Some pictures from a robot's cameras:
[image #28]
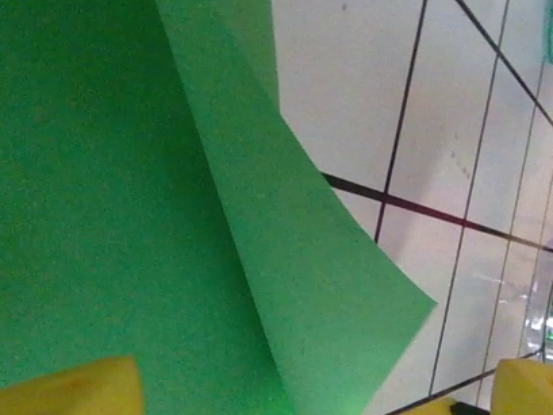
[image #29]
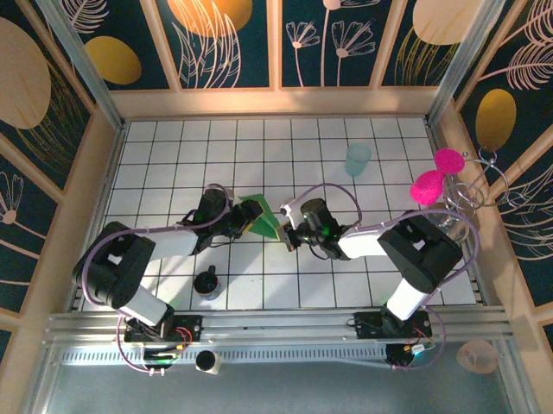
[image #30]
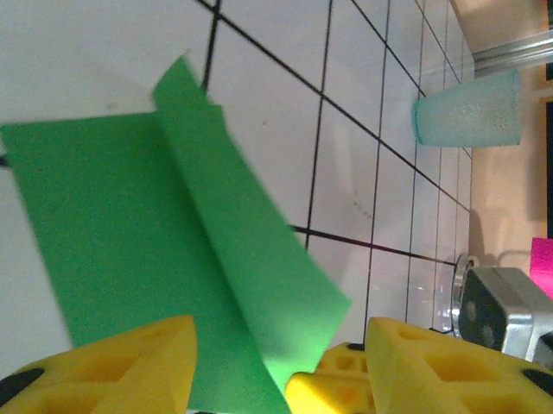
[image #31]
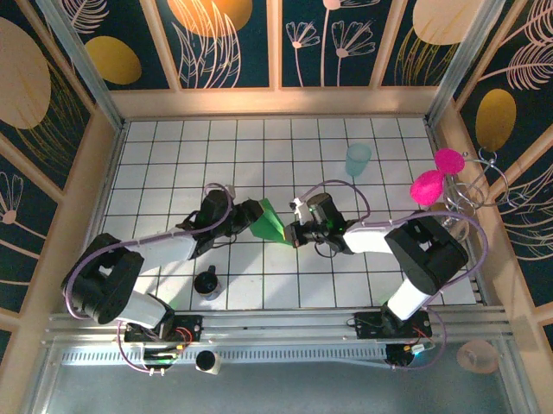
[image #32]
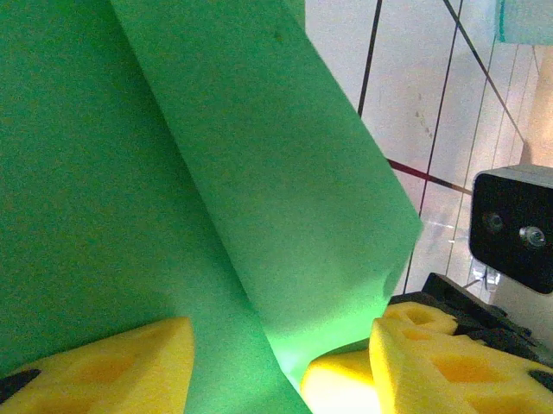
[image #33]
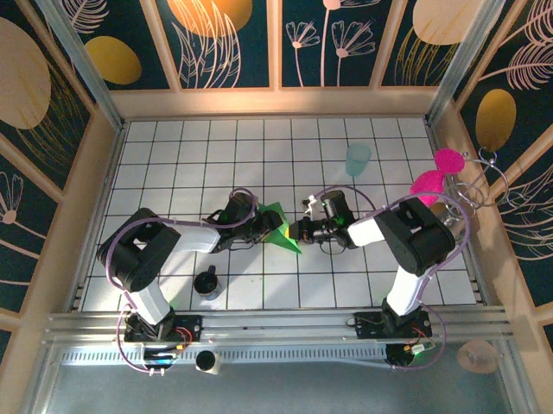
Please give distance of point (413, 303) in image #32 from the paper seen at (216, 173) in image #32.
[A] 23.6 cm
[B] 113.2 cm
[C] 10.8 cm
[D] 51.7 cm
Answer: C
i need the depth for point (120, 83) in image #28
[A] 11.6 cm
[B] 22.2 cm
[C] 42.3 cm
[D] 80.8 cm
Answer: A
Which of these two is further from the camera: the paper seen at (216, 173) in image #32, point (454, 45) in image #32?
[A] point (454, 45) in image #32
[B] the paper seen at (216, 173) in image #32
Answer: A
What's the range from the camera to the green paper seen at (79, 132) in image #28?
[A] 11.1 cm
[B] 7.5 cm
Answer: A
